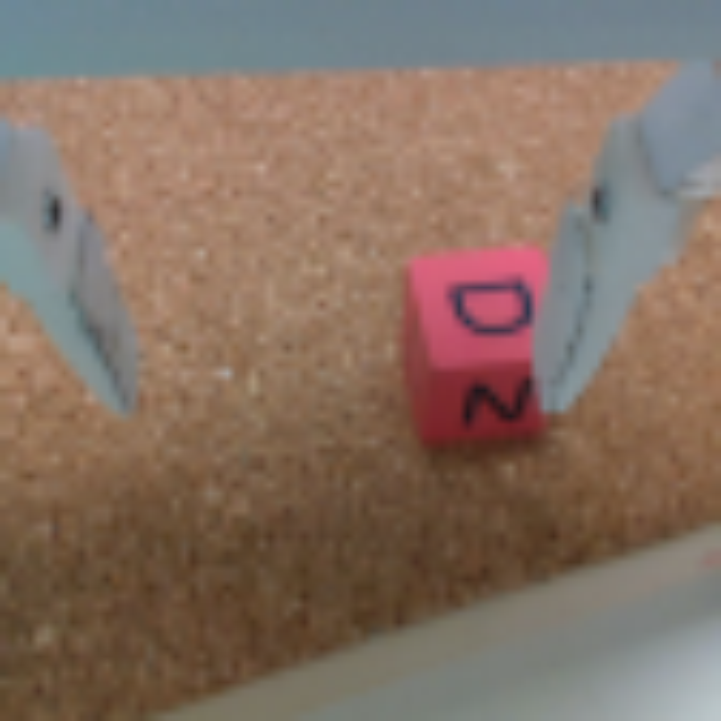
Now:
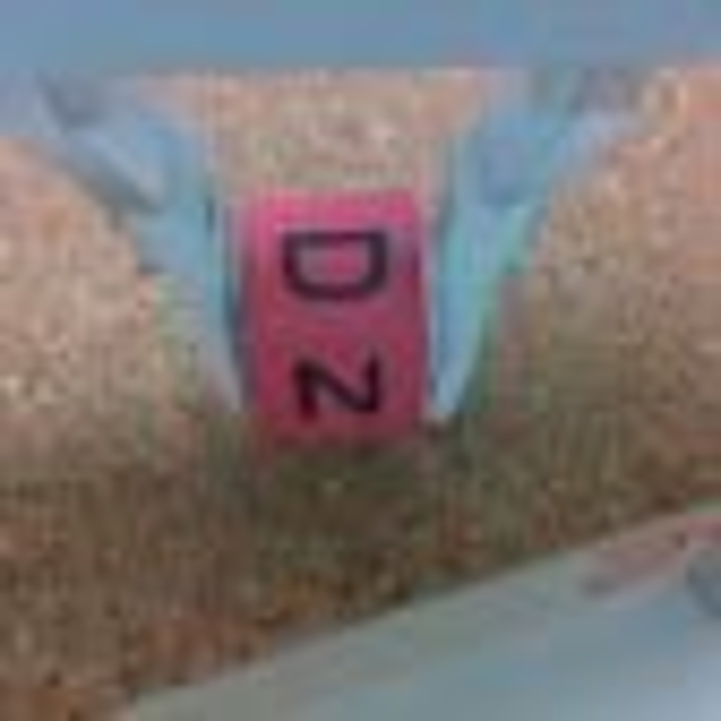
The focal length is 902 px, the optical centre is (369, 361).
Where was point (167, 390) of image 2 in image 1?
[357, 382]
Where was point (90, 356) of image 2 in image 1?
[287, 350]
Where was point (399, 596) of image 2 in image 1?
[576, 560]
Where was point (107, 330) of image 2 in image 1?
[298, 329]
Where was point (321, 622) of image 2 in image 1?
[514, 578]
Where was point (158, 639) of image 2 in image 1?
[382, 589]
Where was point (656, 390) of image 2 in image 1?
out of view
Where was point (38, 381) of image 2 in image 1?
[246, 372]
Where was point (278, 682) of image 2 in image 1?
[463, 630]
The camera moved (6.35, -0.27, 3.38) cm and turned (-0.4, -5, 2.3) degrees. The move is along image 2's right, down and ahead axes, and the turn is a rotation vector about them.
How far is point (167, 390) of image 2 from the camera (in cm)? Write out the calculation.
In image 1: (357, 382)
Lens distortion: small
Without the rotation = (357, 382) rotated by (0.4, 5, -2.3) degrees = (437, 375)
Shift in x = 437 - 167 = 270 px
Pixels from centre = 437 - 369 = 68 px
Depth = (focal length * move right - pixels from centre * move ahead) / shift = (902 * 6.35 - 68 * 3.38) / 270 = (5727.7 - 229.84) / 270 = 5497.86 / 270 = 20.4 cm
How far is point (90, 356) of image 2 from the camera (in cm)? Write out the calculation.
In image 1: (287, 350)
Lens distortion: small
Without the rotation = (287, 350) rotated by (0.4, 5, -2.3) degrees = (365, 345)
Shift in x = 365 - 90 = 275 px
Pixels from centre = 365 - 369 = -4 px
Depth = (focal length * move right - pixels from centre * move ahead) / shift = (902 * 6.35 - (-4) * 3.38) / 275 = (5727.7 - (-13.52)) / 275 = 5741.22 / 275 = 20.9 cm
